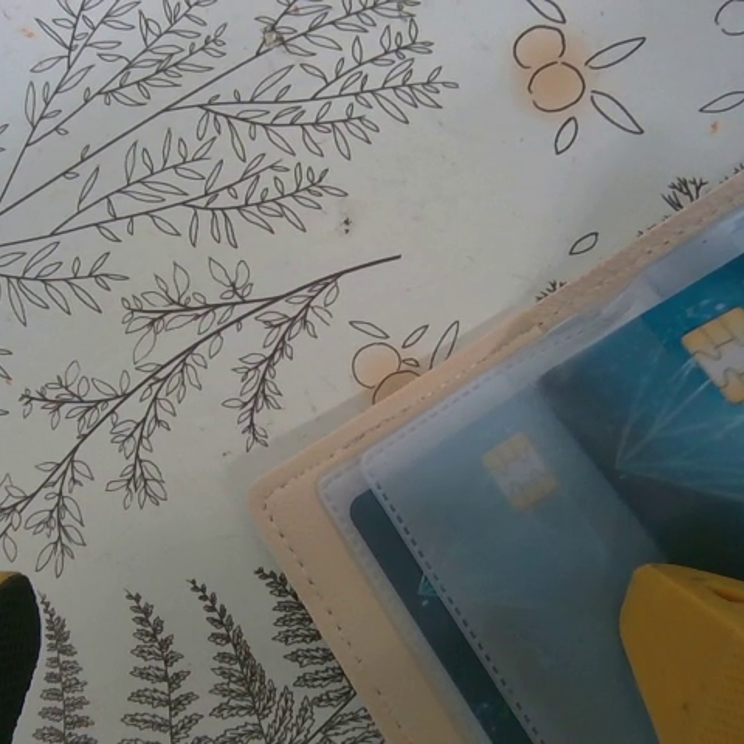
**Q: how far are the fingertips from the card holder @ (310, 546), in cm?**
1.7cm from the fingertips.

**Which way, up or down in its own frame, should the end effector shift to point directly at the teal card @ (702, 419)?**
Move the gripper up.

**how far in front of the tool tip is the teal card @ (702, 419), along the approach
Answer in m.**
Approximately 0.010m.

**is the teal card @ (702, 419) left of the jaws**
no

